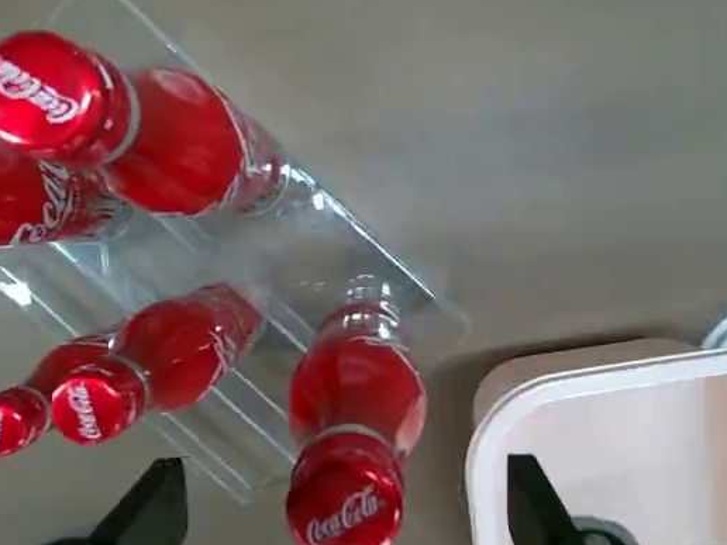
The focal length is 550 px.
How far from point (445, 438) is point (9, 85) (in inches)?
16.51

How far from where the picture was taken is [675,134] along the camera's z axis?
434mm

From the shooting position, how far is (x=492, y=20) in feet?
1.414

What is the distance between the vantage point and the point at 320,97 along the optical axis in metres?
0.443

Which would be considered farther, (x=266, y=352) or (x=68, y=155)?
(x=266, y=352)

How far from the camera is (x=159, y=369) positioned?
22.5 centimetres

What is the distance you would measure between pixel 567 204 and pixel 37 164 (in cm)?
37.0

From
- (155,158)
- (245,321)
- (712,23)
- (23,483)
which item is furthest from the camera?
(23,483)

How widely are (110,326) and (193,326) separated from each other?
246 mm

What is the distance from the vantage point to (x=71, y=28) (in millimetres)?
445

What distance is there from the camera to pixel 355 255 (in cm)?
45.4

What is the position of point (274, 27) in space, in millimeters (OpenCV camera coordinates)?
(-72, -197, 438)

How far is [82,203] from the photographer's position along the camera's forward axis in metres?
0.306

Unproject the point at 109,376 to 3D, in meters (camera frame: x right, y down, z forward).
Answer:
(-0.089, 0.037, 0.194)

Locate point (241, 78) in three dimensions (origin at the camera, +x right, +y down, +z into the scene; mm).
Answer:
(-99, -158, 443)

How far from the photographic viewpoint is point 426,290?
455 mm

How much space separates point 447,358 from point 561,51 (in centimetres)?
26.8

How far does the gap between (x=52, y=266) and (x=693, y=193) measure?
538mm

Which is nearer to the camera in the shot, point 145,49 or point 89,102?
point 89,102

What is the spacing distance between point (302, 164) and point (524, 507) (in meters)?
0.370

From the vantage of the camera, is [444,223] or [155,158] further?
[444,223]

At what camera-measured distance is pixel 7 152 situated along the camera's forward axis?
257mm

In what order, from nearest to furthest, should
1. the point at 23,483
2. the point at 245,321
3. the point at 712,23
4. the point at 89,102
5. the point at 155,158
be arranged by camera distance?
the point at 89,102
the point at 155,158
the point at 245,321
the point at 712,23
the point at 23,483
